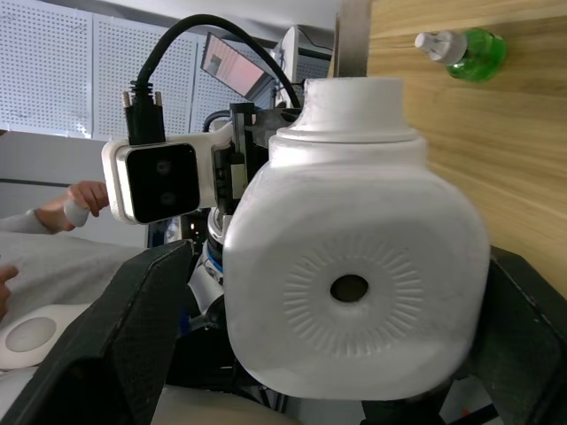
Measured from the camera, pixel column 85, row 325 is 6cm away.
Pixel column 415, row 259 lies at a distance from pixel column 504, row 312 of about 2cm.
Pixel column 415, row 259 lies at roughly 7cm from the camera.
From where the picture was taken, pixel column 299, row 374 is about 8cm away.
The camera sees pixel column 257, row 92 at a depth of 112cm.
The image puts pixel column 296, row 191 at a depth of 7cm.
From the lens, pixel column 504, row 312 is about 7cm away.
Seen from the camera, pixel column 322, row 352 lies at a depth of 8cm.
